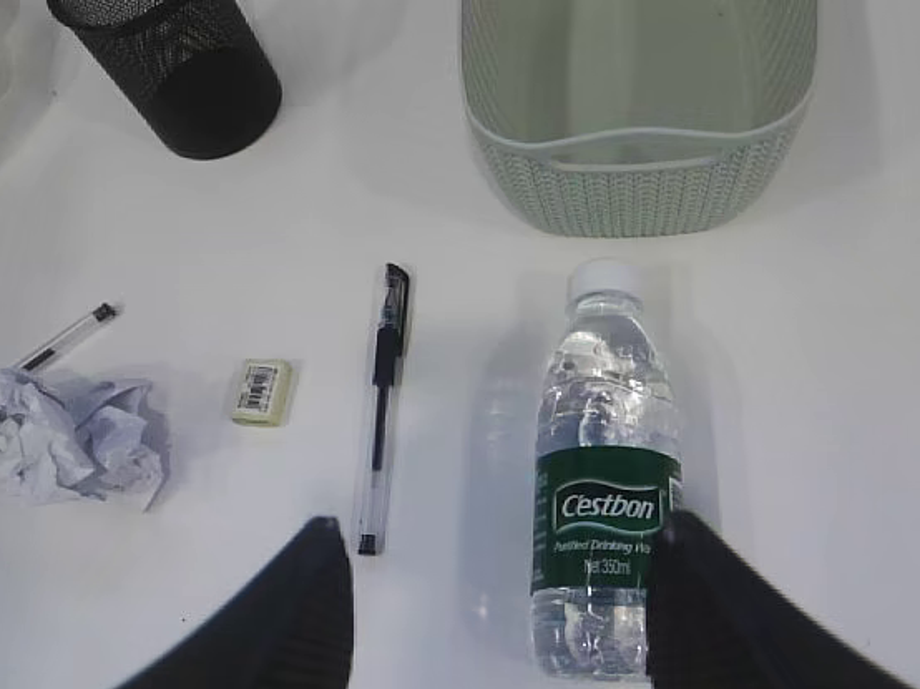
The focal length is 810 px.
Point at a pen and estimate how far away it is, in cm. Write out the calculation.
Location: (389, 352)
Edges: (370, 553), (397, 267)
Span in the image = sqrt((397 - 370)**2 + (553 - 267)**2) = 287 px
Actual span ~ 14.6 cm
Depth = focal length * actual span / span in the image = 810 * 14.6 / 287 = 41.2 cm
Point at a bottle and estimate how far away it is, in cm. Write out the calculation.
Location: (606, 447)
Edges: (601, 678), (616, 261)
Span in the image = sqrt((616 - 601)**2 + (678 - 261)**2) = 417 px
Actual span ~ 17.5 cm
Depth = focal length * actual span / span in the image = 810 * 17.5 / 417 = 34.0 cm
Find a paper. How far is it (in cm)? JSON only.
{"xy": [68, 440], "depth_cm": 35.5}
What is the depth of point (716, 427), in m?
0.372
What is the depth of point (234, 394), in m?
0.417
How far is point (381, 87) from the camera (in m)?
0.484
